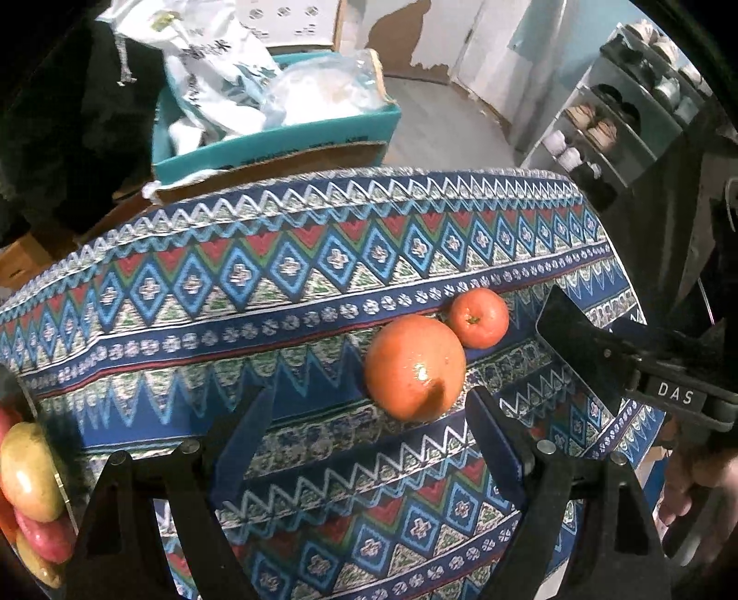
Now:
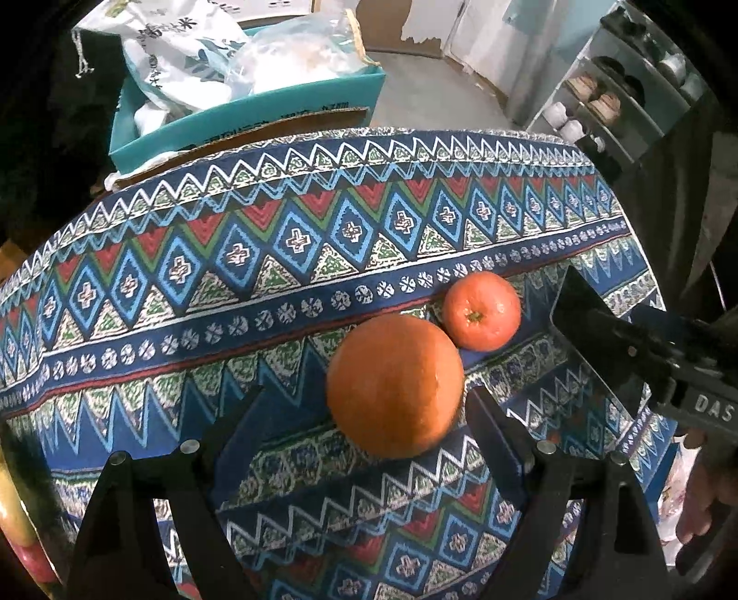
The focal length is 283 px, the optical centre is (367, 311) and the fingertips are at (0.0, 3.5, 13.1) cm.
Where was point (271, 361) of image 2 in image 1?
[316, 351]
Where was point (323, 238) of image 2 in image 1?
[357, 258]
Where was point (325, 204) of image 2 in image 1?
[359, 231]
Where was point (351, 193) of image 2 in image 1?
[379, 223]
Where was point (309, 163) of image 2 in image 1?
[347, 197]
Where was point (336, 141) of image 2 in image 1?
[367, 179]
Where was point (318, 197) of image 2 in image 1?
[353, 225]
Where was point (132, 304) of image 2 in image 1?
[195, 300]
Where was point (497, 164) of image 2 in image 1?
[495, 200]
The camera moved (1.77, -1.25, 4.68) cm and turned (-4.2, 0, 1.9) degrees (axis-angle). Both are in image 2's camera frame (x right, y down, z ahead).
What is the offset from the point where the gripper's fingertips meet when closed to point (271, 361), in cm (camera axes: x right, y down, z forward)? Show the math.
In image 1: (316, 351)
Lens distortion: too large to triangulate
Estimated depth ≈ 14.2 cm
Right of the camera ≈ -5.1 cm
Down from the camera ≈ 2.6 cm
Offset = (right, down, depth) − fingertips = (-5.1, 2.6, 14.2) − (0.0, 3.5, 13.1) = (-5.1, -0.9, 1.1) cm
Is that point where the fingertips would close? no
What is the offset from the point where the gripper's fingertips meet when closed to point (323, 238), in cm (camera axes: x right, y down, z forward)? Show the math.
In image 1: (357, 258)
Lens distortion: small
Corrected for the turn = (357, 258) rotated by (4.2, 0, -1.9) degrees = (355, 237)
Disparity in x = 355 − 323 = 32 px
Pixels from centre = 355 − 367 = -12 px
Depth = (focal length × move right − pixels from centre × move ahead) / disparity = (283 × 1.77 − (-12) × 4.68) / 32 = (500.91 − (-56.16)) / 32 = 557.07 / 32 = 17.4 cm
Right of the camera = (x − centre x) × depth / focal length = (323 − 367) × 17.4 / 283 = -2.7 cm
Down from the camera = (y − centre y) × depth / focal length = (238 − 311) × 17.4 / 283 = -4.5 cm
Offset = (right, down, depth) − fingertips = (-2.7, -4.5, 17.4) − (0.0, 3.5, 13.1) = (-2.7, -8.0, 4.3) cm
Is that point where the fingertips would close? no
